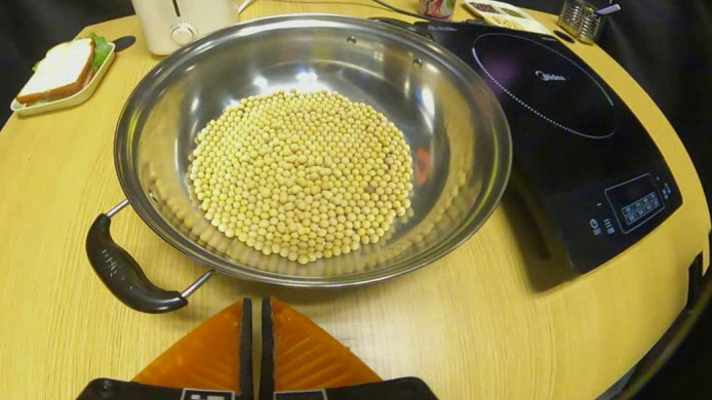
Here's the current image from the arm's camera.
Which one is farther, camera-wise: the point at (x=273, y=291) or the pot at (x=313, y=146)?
pot at (x=313, y=146)
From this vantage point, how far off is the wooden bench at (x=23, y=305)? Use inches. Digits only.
5
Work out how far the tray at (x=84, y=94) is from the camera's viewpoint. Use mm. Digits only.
250
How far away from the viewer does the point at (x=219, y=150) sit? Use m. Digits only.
0.22
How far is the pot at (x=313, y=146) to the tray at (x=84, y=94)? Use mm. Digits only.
274
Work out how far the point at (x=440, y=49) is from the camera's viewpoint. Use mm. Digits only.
225
